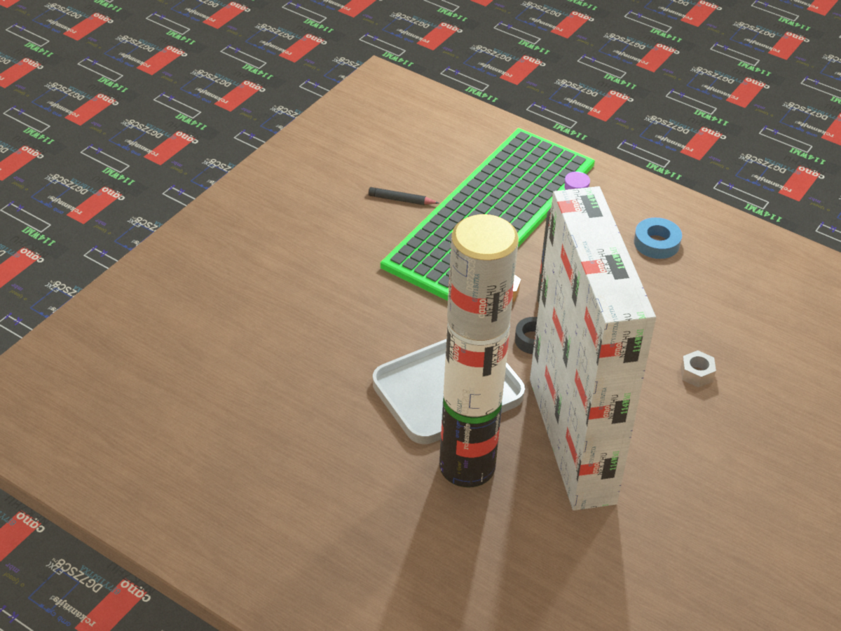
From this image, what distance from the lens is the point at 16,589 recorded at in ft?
7.763

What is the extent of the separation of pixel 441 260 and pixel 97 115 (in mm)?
1682

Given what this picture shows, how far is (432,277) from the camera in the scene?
1832mm

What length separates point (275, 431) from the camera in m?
1.662

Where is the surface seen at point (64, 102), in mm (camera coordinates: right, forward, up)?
(-850, 3321, 507)

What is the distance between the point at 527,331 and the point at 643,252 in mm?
226

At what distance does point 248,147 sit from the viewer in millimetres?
3220

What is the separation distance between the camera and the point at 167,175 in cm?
314.2

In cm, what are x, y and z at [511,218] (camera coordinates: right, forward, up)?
(12.6, 191.8, 13.4)

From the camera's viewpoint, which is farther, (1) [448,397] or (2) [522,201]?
(2) [522,201]

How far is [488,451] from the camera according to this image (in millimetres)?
1569

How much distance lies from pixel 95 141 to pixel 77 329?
1543mm

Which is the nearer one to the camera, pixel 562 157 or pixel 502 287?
pixel 502 287

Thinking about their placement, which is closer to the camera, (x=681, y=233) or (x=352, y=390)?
(x=352, y=390)

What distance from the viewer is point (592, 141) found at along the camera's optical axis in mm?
3269

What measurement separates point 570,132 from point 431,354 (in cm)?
164.9

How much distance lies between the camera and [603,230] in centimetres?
147.0
